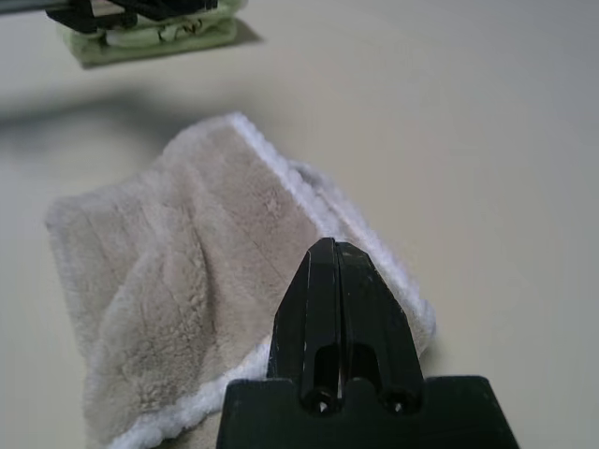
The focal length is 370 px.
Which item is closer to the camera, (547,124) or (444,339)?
(444,339)

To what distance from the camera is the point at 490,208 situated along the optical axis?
266 mm

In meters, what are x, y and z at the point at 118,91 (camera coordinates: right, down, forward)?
(-0.161, -0.121, 0.330)

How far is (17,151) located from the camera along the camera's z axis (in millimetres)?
265

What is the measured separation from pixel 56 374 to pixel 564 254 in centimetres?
30.0

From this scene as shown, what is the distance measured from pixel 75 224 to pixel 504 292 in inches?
9.28

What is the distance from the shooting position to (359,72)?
0.397m

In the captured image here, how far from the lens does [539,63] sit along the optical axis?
0.461m

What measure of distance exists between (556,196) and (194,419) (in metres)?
0.297

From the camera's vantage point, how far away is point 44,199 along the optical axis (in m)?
0.234

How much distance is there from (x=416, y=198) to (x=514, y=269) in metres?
0.078

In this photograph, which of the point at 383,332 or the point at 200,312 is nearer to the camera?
the point at 383,332

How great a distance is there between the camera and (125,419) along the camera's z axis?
0.120 meters

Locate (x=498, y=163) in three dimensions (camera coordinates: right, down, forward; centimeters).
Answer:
(16.9, -5.1, 30.5)

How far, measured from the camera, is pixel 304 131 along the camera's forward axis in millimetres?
310

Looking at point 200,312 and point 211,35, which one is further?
point 211,35

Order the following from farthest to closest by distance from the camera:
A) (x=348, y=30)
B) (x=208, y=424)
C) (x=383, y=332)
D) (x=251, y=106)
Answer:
1. (x=348, y=30)
2. (x=251, y=106)
3. (x=208, y=424)
4. (x=383, y=332)

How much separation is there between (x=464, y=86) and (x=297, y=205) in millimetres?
329

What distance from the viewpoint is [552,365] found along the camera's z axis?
0.617 ft

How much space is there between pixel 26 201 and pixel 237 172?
0.153 metres

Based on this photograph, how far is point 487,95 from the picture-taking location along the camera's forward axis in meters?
0.387

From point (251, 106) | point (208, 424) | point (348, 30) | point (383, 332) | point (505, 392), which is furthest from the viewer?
point (348, 30)

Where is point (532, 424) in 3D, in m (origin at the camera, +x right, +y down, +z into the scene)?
(0.109, 0.092, 0.168)
